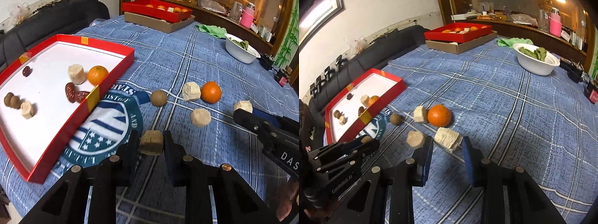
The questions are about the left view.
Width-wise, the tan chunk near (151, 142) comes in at 21 millimeters.
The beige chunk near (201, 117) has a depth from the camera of 155 millimeters.
